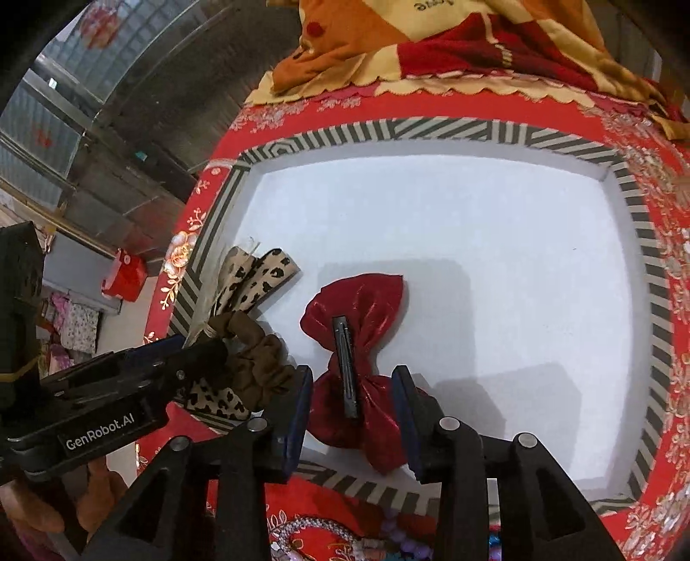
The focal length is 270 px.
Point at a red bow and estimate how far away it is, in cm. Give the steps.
Position in the image: (367, 298)
Endpoints: (351, 277), (354, 448)
Size in pixels = √((354 − 351)² + (448 − 277)²) = 171 px
Actual size ≈ 9.5 cm
Depth = focal length × actual size / size in pixels = 270 × 9.5 / 171 = 15.0 cm
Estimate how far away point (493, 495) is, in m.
0.10
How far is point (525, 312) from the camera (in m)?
0.13
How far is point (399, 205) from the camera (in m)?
0.17
